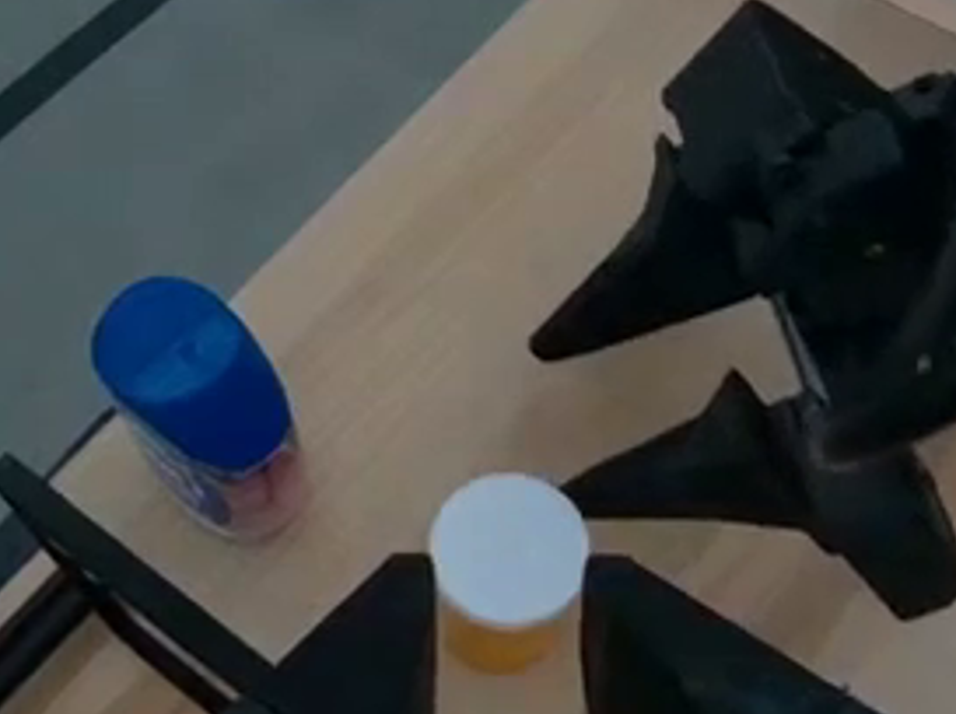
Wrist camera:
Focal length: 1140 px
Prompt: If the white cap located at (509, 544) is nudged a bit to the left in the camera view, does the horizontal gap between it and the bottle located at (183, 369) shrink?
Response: Yes.

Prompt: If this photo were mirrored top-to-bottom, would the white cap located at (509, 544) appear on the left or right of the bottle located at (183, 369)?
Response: Right.

